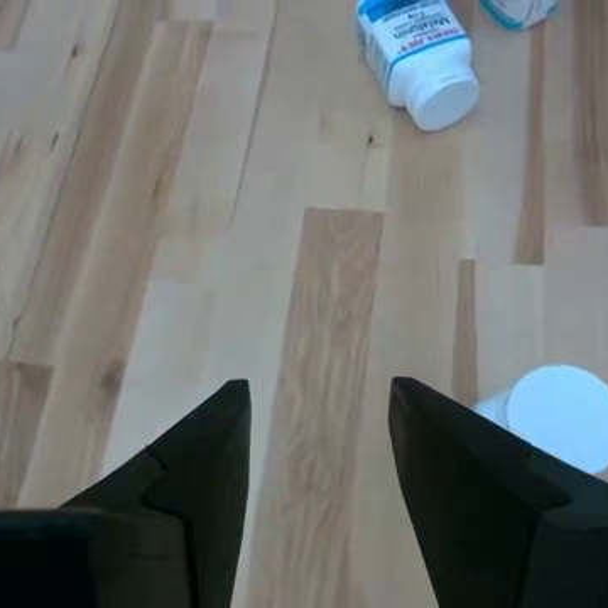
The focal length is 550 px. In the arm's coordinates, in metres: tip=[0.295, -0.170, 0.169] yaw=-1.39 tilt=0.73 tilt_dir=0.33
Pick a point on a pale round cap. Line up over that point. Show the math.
Pale round cap: pixel (561, 411)
Spot straight below the gripper: (335, 477)
Offset right in the picture ≈ 0.081 m
Offset up in the picture ≈ 0.015 m
Picture right, in the arm's axes = (cos(yaw), sin(yaw)) = (cos(-1.39), sin(-1.39)) = (0.180, -0.984)
Picture up, in the arm's axes = (-sin(yaw), cos(yaw)) = (0.984, 0.180)
Move = offset right · picture right + offset up · picture up = 0.081 · (0.180, -0.984) + 0.015 · (0.984, 0.180) = (0.029, -0.077) m
Target = tip + move = (0.295, -0.170) + (0.029, -0.077) = (0.324, -0.247) m
Length of the move = √(0.029² + (-0.077)²) = 0.082 m
Lined up already (within 0.02 m)? 0.082 ≥ 0.02, so no
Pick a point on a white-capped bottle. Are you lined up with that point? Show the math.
White-capped bottle: pixel (411, 34)
Spot straight below the gripper: (335, 477)
Offset right in the picture ≈ 0.054 m
Offset up in the picture ≈ 0.237 m
Picture right, in the arm's axes = (cos(yaw), sin(yaw)) = (cos(-1.39), sin(-1.39)) = (0.180, -0.984)
Picture up, in the arm's axes = (-sin(yaw), cos(yaw)) = (0.984, 0.180)
Move = offset right · picture right + offset up · picture up = 0.054 · (0.180, -0.984) + 0.237 · (0.984, 0.180) = (0.243, -0.010) m
Target = tip + move = (0.295, -0.170) + (0.243, -0.010) = (0.538, -0.180) m
Length of the move = √(0.243² + (-0.010)²) = 0.243 m
Lined up (within 0.02 m)? 0.243 ≥ 0.02, so no
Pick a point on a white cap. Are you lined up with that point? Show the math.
White cap: pixel (445, 90)
Spot straight below the gripper: (335, 477)
Offset right in the picture ≈ 0.069 m
Offset up in the picture ≈ 0.202 m
Picture right, in the arm's axes = (cos(yaw), sin(yaw)) = (cos(-1.39), sin(-1.39)) = (0.180, -0.984)
Picture up, in the arm's axes = (-sin(yaw), cos(yaw)) = (0.984, 0.180)
Move = offset right · picture right + offset up · picture up = 0.069 · (0.180, -0.984) + 0.202 · (0.984, 0.180) = (0.211, -0.032) m
Target = tip + move = (0.295, -0.170) + (0.211, -0.032) = (0.506, -0.202) m
Length of the move = √(0.211² + (-0.032)²) = 0.213 m
Lined up (within 0.02 m)? 0.213 ≥ 0.02, so no
